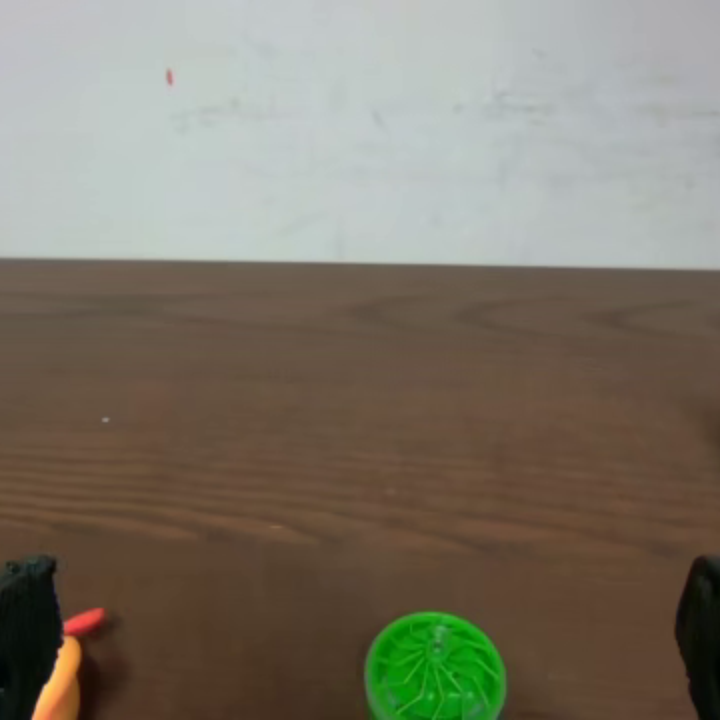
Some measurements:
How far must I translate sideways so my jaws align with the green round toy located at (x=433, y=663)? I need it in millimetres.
right by 27

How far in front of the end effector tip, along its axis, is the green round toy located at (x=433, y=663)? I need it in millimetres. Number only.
92

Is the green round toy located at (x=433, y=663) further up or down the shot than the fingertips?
down

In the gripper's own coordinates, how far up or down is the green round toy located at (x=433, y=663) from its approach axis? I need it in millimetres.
down by 130

